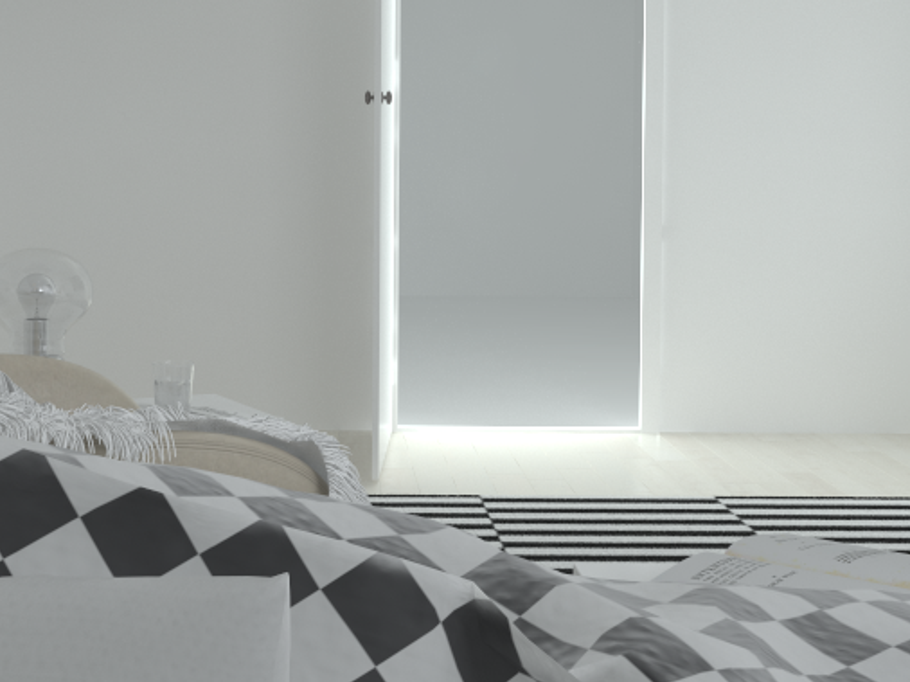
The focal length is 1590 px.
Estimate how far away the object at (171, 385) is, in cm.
253.0
